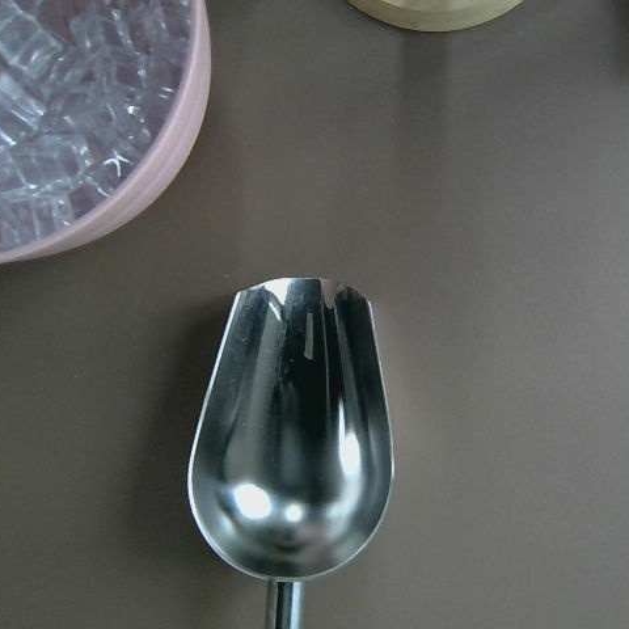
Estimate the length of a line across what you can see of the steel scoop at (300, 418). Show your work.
True size ≈ 14.5 cm
Edges: (268, 581), (328, 280)
Size in the image = √((328 - 268)² + (581 - 280)²) = 307 px
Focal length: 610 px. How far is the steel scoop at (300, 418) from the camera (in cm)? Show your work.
Depth = focal length · true size / size in the image = 610 · 14.5 / 307 = 28.8 cm
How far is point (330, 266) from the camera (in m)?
0.324
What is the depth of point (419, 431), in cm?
32.0
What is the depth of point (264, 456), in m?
0.295
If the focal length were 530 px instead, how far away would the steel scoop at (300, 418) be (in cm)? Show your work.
Depth = focal length · true size / size in the image = 530 · 14.5 / 307 = 25.0 cm
